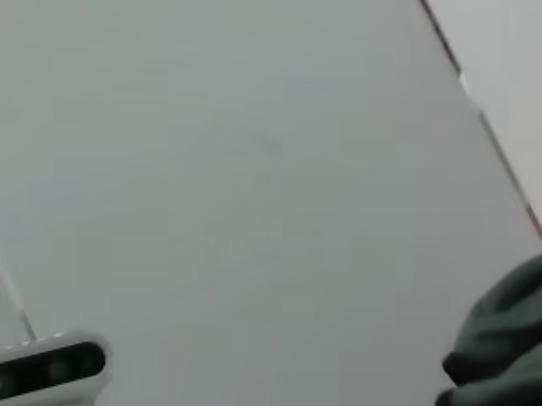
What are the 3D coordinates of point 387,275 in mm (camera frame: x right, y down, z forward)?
(91, 57, 859)

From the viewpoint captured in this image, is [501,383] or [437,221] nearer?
[501,383]

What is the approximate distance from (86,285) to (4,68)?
0.18 meters

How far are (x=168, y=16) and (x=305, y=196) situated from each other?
180 millimetres

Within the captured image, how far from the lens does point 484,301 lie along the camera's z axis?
645 millimetres

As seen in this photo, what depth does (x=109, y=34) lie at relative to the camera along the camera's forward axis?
83.9cm

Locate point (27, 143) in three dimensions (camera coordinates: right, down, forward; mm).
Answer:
(-184, -45, 807)

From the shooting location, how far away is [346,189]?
86.4 centimetres

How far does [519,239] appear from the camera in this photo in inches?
35.04

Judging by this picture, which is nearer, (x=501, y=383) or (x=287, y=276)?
(x=501, y=383)

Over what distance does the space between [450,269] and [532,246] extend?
0.234 ft

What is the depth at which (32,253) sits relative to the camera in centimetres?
79.3

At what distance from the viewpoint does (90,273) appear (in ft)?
2.63

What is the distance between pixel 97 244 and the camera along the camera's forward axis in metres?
0.81

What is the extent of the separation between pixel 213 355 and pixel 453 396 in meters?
0.27

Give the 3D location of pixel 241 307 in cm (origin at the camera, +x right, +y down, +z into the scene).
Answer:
(-2.2, 8.0, 82.6)

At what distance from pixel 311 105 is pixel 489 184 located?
159 mm

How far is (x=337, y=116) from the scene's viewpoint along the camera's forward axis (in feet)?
2.86

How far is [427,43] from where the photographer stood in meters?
0.90

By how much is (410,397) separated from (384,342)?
4.7 cm
